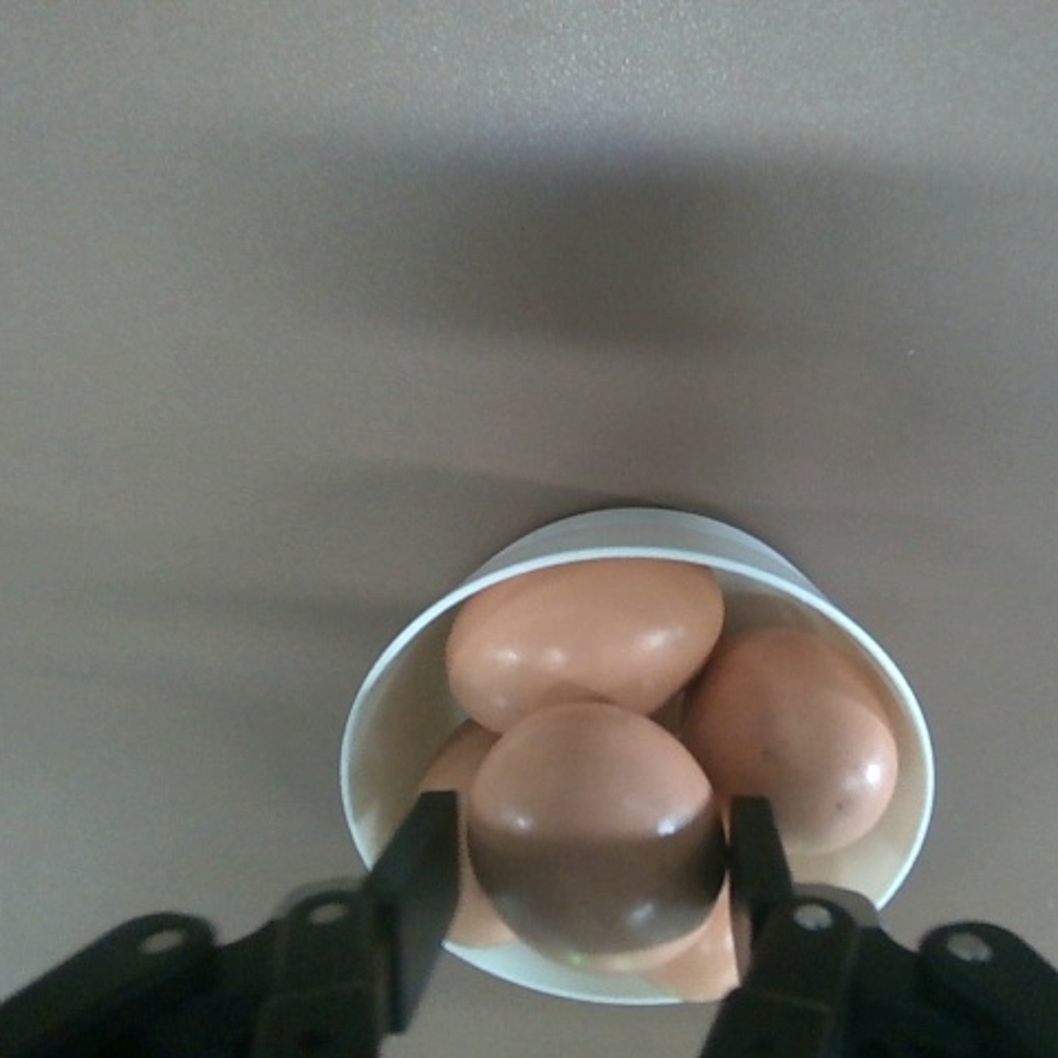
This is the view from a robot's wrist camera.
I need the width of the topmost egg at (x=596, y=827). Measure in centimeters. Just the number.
4.3
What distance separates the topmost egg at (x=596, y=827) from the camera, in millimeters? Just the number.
135
